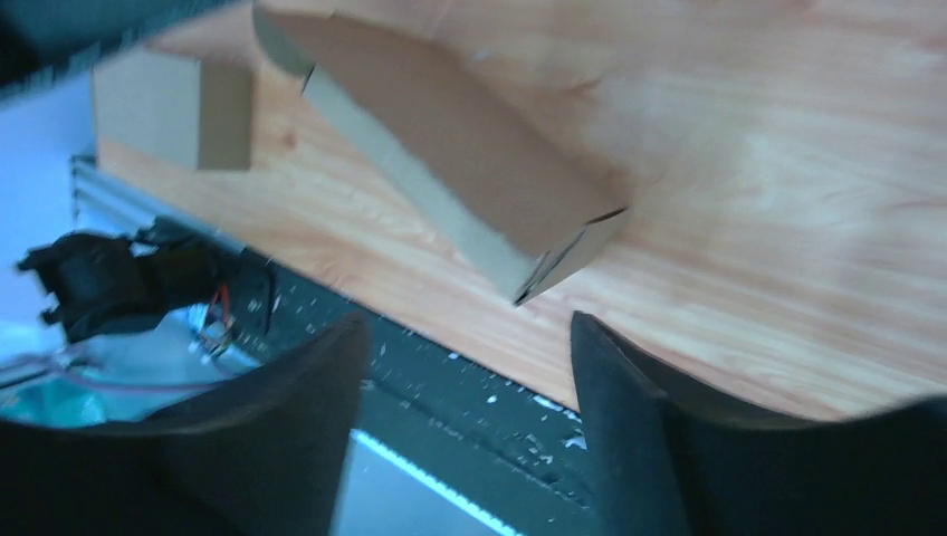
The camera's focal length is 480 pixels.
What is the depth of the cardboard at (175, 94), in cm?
43.4
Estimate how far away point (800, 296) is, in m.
0.25
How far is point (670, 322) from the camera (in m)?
0.29
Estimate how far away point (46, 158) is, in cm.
60.4
